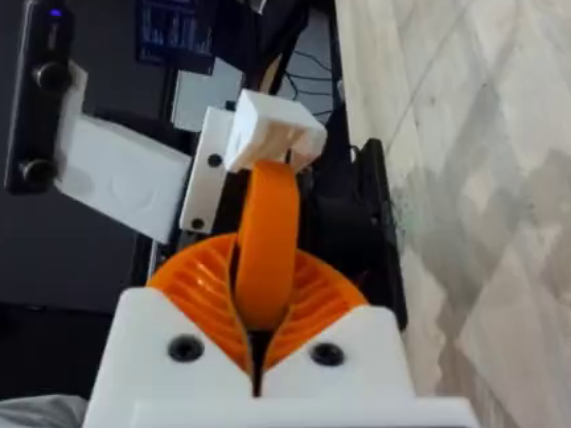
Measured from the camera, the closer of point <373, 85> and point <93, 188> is point <93, 188>.
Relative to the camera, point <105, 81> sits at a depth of 219.5 cm.
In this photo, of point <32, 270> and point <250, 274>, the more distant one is point <32, 270>.
